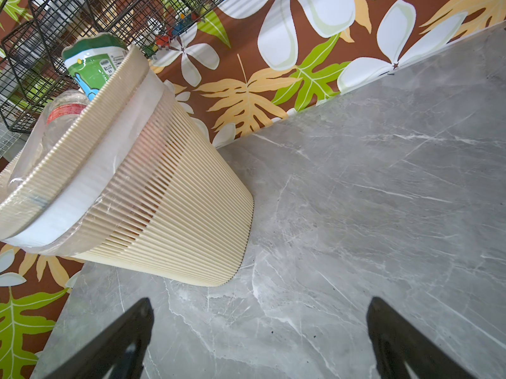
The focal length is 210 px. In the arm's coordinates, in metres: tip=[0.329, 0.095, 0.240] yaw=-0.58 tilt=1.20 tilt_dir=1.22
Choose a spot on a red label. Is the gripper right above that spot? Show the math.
Red label: pixel (71, 108)
Where the gripper would land: (357, 349)
Gap right in the image ~ -0.187 m
Gap up in the image ~ 0.185 m
Image right, in the arm's axes = (cos(yaw), sin(yaw)) = (cos(-0.58), sin(-0.58)) = (0.836, -0.548)
Image up, in the arm's axes = (-sin(yaw), cos(yaw)) = (0.548, 0.836)
Move = gap right * image right + gap up * image up = -0.187 * (0.836, -0.548) + 0.185 * (0.548, 0.836) = (-0.055, 0.257) m
Goal = tip + move = (0.329, 0.095) + (-0.055, 0.257) = (0.274, 0.352) m
Distance to move = sqrt((-0.055)**2 + 0.257**2) = 0.263 m
Lined up (within 0.02 m)? 0.263 >= 0.02, so no
